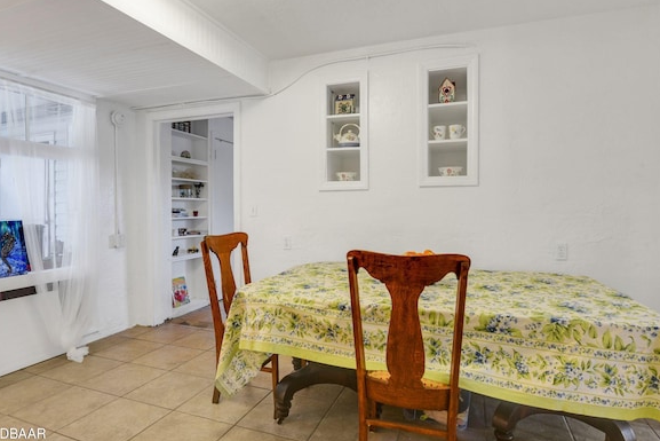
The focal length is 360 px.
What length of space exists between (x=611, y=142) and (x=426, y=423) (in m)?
2.14

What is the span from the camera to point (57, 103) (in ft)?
9.09

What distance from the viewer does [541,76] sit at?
8.38 ft

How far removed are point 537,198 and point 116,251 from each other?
3635mm

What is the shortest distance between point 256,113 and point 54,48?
150cm

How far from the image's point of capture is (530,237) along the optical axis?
8.52 ft

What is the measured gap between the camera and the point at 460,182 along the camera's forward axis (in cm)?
271

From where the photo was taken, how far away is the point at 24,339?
268 centimetres

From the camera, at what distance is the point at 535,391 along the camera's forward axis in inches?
56.1

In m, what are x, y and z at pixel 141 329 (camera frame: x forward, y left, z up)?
(3.53, 1.85, -1.06)

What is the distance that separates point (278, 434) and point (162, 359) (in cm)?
141

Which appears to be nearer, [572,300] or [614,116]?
[572,300]

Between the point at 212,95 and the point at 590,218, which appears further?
the point at 212,95

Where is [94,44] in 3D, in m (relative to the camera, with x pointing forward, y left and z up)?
(2.11, 1.42, 1.06)

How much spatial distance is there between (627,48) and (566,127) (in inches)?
23.5

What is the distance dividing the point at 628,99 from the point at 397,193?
1.60m

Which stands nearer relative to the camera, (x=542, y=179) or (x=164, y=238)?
(x=542, y=179)

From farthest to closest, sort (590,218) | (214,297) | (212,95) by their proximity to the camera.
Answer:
1. (212,95)
2. (590,218)
3. (214,297)

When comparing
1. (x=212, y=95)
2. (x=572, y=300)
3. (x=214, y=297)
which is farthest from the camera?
(x=212, y=95)

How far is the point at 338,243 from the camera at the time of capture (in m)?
3.02

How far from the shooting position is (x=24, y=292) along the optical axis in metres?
2.62

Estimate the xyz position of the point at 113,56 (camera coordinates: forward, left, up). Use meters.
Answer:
(2.29, 1.41, 1.07)

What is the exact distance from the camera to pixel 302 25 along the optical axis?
101 inches
